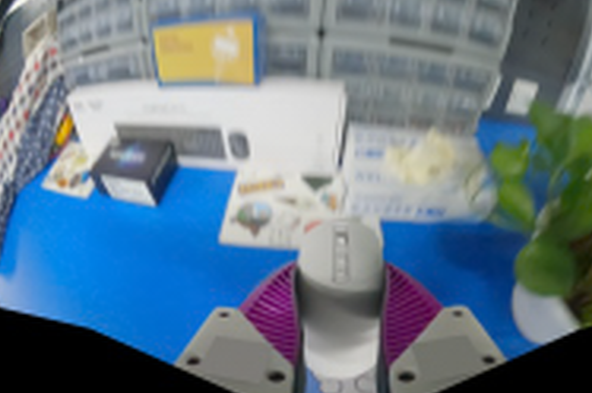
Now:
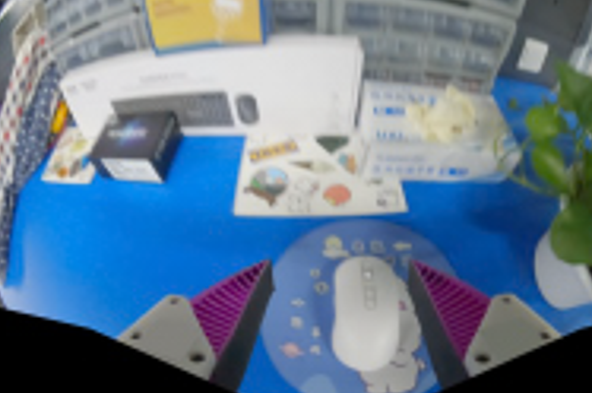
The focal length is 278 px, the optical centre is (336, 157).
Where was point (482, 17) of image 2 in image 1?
[464, 62]
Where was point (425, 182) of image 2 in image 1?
[403, 221]
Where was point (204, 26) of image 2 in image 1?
[203, 65]
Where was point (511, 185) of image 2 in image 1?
[488, 225]
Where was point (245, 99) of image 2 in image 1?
[237, 137]
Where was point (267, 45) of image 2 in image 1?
[260, 88]
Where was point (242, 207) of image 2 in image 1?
[227, 236]
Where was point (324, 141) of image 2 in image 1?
[309, 179]
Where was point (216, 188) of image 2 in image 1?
[206, 216]
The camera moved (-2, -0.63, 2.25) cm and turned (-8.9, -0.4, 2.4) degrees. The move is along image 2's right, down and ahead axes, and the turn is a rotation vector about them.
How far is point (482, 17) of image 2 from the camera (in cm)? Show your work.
Same point in image 1: (464, 62)
Lens distortion: too large to triangulate
Depth by eye: about 31.7 cm
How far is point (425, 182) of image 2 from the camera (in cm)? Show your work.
Same point in image 1: (403, 221)
Lens distortion: small
Without the rotation = (403, 221) rotated by (8.9, 0.4, -2.4) degrees = (405, 174)
Parallax in x = 405 - 425 = -20 px
Pixels from centre = 405 - 336 = 69 px
Depth = (focal length * move right - pixels from centre * move ahead) / parallax = (278 * (-2) - 69 * 2.25) / (-20) = (-556 - 155.25) / (-20) = -711.25 / (-20) = 35.6 cm
